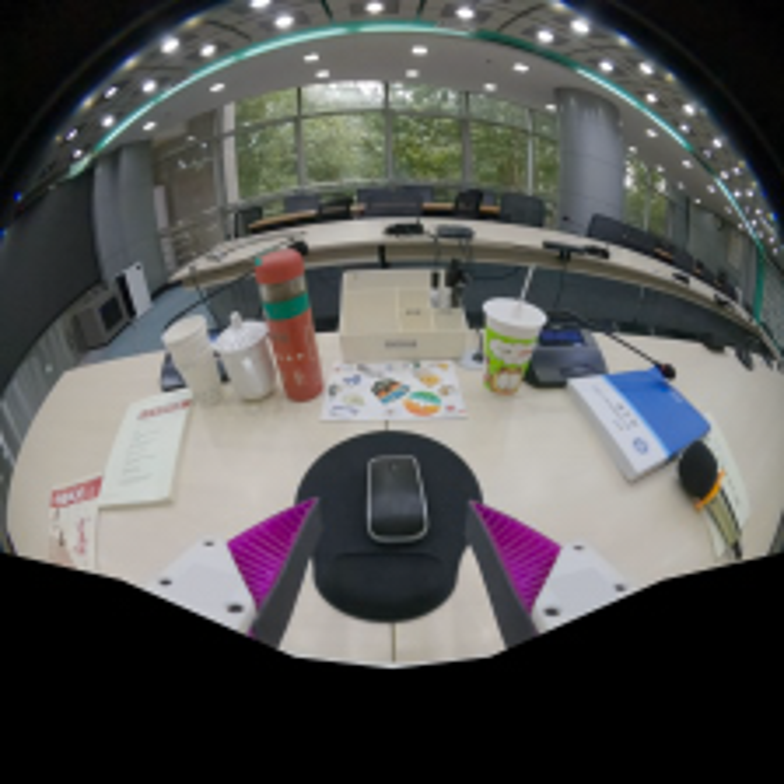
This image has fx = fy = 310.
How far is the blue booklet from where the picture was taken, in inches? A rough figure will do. Close to 14 in.
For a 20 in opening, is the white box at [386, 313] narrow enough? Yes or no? yes
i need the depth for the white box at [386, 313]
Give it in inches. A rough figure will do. 21 in, roughly.
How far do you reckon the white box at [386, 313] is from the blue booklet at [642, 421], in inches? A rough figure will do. Somewhere around 19 in.
